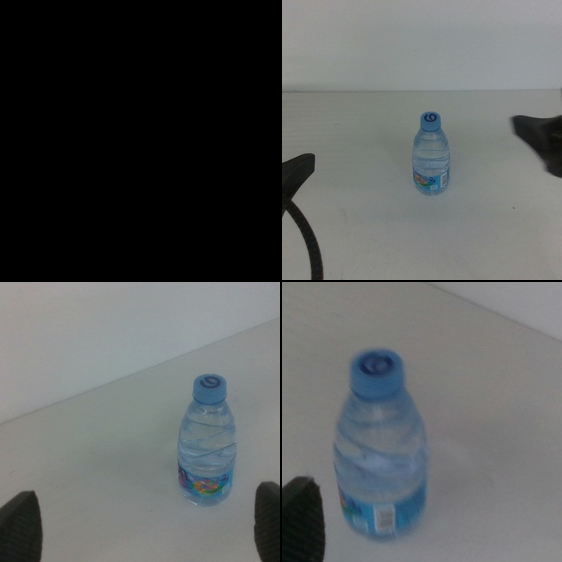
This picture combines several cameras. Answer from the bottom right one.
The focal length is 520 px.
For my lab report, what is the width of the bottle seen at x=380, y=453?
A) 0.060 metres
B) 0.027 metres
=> A
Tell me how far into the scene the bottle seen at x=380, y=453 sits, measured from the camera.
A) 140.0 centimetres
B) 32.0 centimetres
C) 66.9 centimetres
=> B
